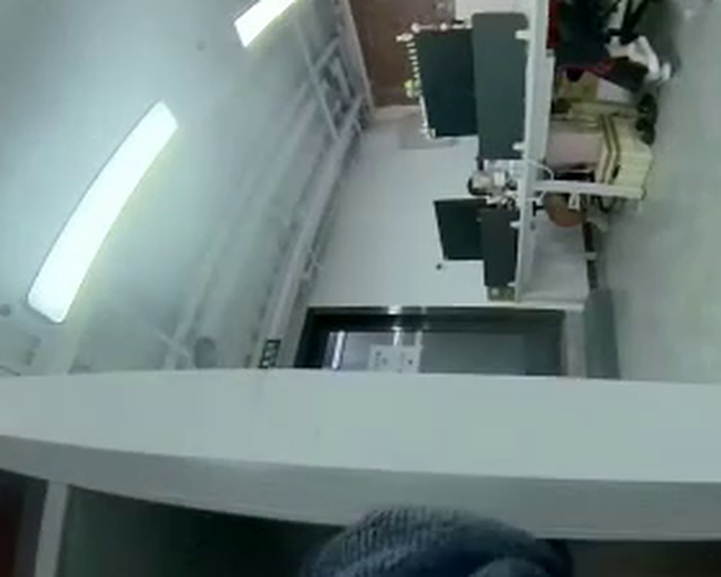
Operator: Let me know the depth of the surface at (199, 186). I need it in feet. Return JSON.
Robot: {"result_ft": 9.2}
Operator: Let me know the depth of the surface at (475, 220). I need it in feet. Return JSON.
Robot: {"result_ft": 8.8}
Operator: Let me know the depth of the surface at (408, 109). I need it in feet. Return JSON.
Robot: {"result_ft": 16.8}
Operator: Let me know the depth of the surface at (701, 148). I need it in feet. Return JSON.
Robot: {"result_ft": 4.2}
Operator: Let me know the depth of the surface at (423, 243). I need it in feet. Return JSON.
Robot: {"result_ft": 12.4}
Operator: Let me know the depth of the surface at (590, 343). I need it in feet. Return JSON.
Robot: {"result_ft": 7.9}
Operator: Depth of the surface at (570, 202) from the viewer (feet)? Return JSON.
Robot: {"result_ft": 8.8}
Operator: how far is the surface at (199, 186) from the surface at (408, 109) in real life
I need it in feet. Return JSON.
Robot: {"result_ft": 10.6}
